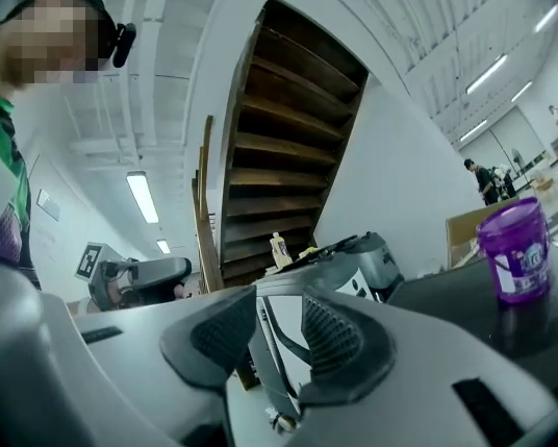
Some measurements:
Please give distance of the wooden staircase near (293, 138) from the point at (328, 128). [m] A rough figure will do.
0.4

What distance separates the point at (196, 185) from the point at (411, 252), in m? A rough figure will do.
2.4

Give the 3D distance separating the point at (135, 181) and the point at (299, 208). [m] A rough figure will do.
1.8

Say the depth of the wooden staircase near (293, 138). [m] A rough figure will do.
1.3

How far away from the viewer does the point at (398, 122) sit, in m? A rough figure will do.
1.1

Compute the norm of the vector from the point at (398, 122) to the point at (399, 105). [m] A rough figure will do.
0.2

